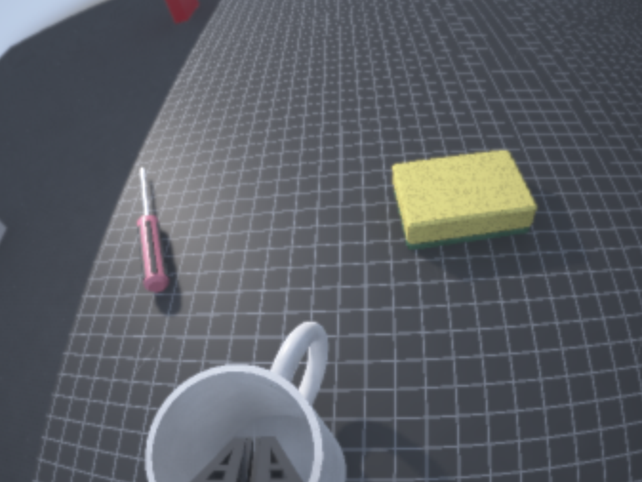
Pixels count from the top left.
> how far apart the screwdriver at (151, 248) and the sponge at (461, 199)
22.0 centimeters
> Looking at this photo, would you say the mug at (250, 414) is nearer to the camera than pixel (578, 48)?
Yes.
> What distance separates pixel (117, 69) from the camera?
Estimated at 237.2 centimeters.
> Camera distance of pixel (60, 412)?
Looks like 24.1 centimeters.
